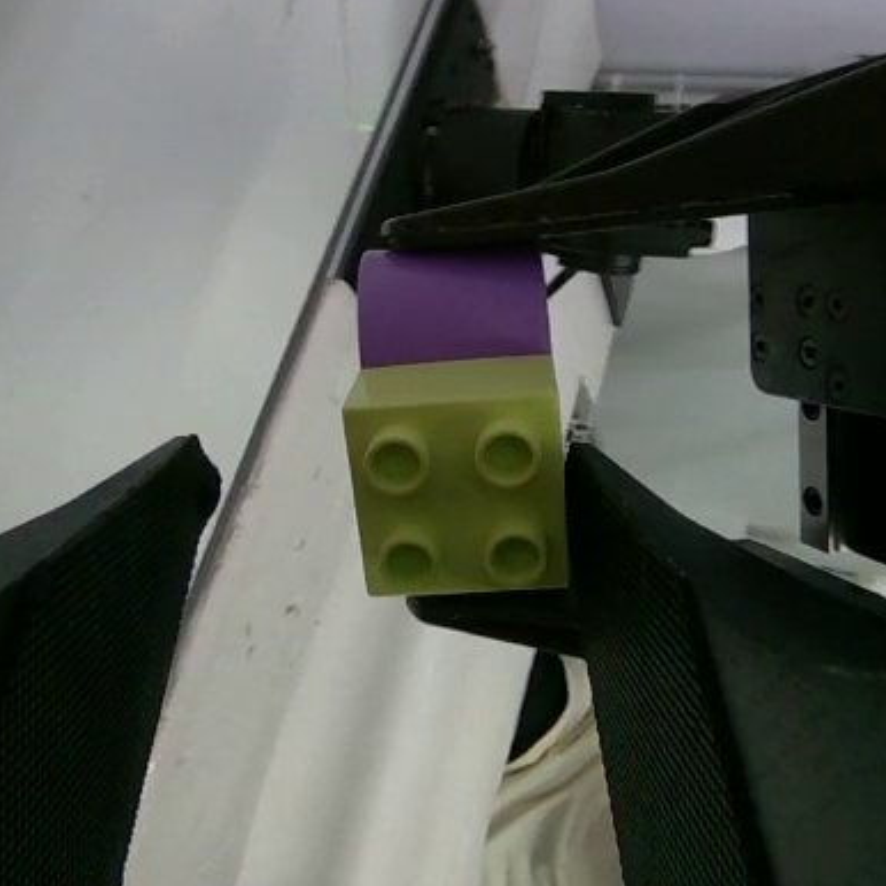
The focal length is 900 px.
The small studded brick at [457, 485] is roughly 2.9 cm across.
The small studded brick at [457, 485] has a depth from the camera of 12.5 cm.
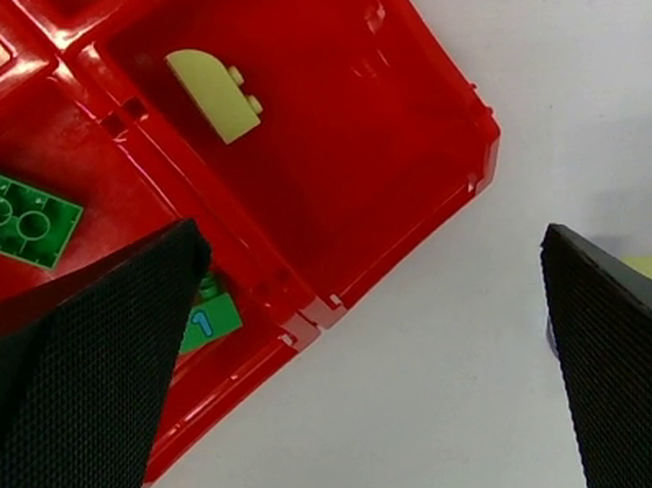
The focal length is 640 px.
The yellow-green brick at [217, 94] is roughly 2.4 cm across.
The yellow-green brick at [217, 94] has a depth from the camera of 28.8 cm.
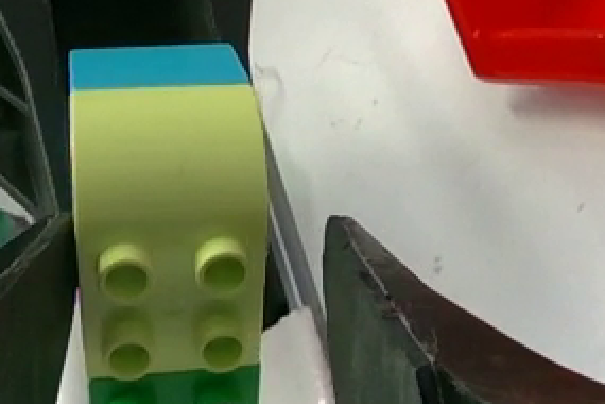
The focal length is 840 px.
The yellow-green brick at [166, 234] has a depth from the camera of 13.8 cm.
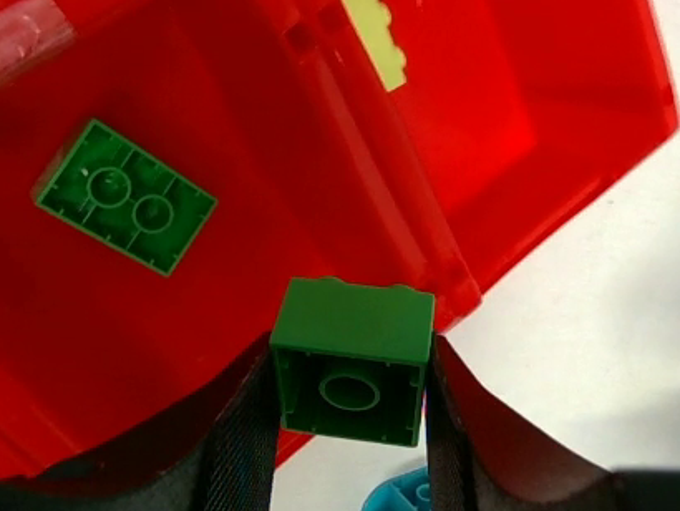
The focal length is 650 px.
The flat green brick at [125, 194] has a depth from the camera of 20.7 cm.
